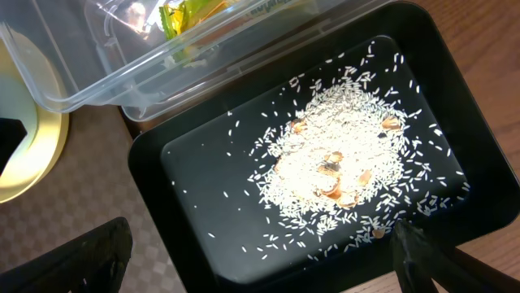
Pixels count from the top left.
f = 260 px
1. How big is the gap between the gripper tips and the yellow plate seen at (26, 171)? Report lengths in centimeters.
Approx. 32.0 centimetres.
2. Is the gripper more to the left than the black tray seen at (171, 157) is? True or false?
False.
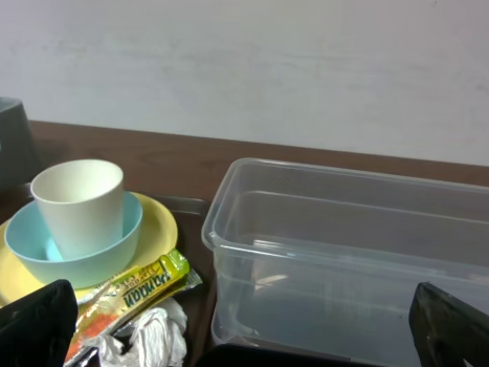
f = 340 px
3. How big is the gap between the gripper tips and the yellow plate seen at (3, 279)? Report lengths in centimeters.
Approx. 29.7 centimetres.
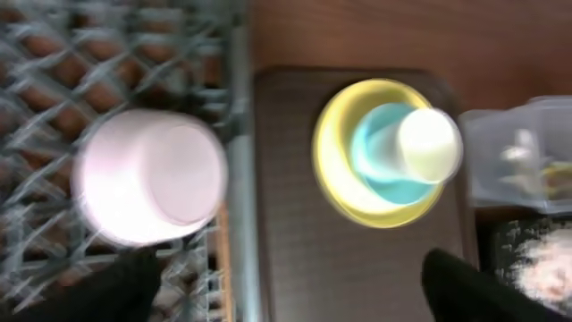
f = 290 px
4. How big is the gap between the gripper tips and the yellow plate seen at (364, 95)? Report lengths in centimeters.
Approx. 31.8 centimetres.
